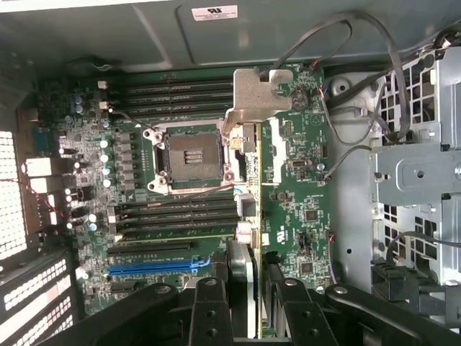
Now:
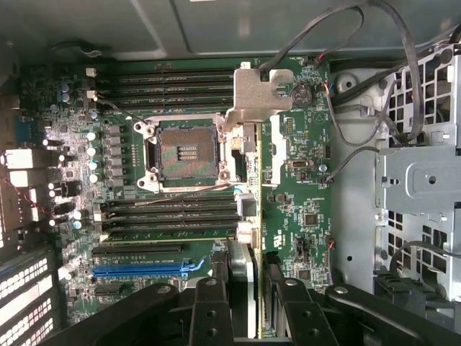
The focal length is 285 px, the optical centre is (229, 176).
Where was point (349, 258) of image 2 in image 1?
[349, 250]
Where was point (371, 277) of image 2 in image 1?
[369, 267]
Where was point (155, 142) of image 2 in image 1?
[163, 147]
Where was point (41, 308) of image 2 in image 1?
[60, 307]
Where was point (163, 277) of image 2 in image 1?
[174, 274]
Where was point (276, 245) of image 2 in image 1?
[279, 240]
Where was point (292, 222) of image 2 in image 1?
[293, 218]
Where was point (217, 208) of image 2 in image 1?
[222, 207]
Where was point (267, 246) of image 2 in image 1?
[271, 241]
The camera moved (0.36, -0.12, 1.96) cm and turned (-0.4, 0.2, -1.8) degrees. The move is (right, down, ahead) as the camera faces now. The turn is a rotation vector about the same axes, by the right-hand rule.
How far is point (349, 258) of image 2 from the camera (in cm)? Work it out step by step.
Match in image 1: (349, 250)
Lens distortion: small
Corrected for the turn = (349, 250) rotated by (0.4, -0.2, 1.8) degrees = (345, 251)
Parallax in y = 251 − 258 = -7 px, too small to triangulate
Depth ≈ 30.9 cm
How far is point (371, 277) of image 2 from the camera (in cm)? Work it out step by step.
Match in image 1: (369, 267)
Lens distortion: small
Corrected for the turn = (369, 267) rotated by (0.4, -0.2, 1.8) degrees = (365, 269)
Parallax in y = 269 − 277 = -8 px, too small to triangulate
Depth ≈ 30.8 cm
